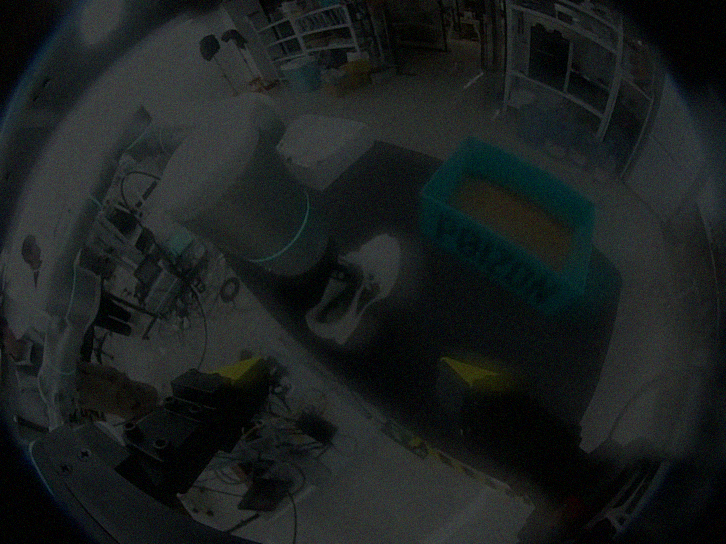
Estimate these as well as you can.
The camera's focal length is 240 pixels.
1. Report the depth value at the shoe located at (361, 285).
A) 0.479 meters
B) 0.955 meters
A
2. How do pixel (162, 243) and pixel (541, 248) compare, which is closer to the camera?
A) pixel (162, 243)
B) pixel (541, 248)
B
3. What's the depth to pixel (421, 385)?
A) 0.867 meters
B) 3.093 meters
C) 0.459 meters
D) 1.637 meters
C
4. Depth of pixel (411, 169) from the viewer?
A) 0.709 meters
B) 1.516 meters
A
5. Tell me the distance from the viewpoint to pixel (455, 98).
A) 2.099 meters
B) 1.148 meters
A
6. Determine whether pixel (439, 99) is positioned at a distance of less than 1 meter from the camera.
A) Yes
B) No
B
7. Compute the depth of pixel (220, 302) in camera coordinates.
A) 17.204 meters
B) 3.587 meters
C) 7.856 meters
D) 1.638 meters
D
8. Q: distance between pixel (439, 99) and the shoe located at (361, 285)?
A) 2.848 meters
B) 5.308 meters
A
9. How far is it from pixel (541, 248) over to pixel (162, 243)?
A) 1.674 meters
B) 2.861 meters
B
